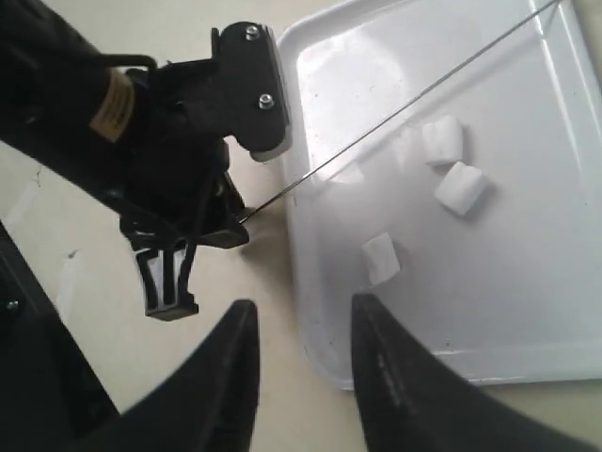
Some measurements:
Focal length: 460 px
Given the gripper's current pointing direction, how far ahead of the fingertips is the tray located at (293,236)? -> 189 mm
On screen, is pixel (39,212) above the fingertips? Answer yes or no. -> yes
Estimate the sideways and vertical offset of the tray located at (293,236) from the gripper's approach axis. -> 3 mm to the left, 57 mm down
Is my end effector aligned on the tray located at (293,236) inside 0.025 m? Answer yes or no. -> no
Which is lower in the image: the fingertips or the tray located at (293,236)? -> the fingertips
